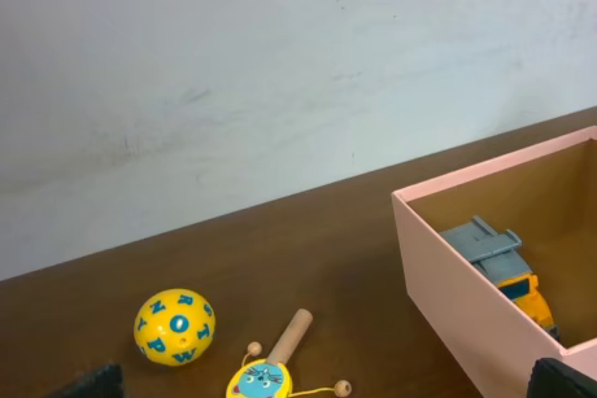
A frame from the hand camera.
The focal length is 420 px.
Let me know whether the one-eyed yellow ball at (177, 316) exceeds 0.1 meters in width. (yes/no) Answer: No
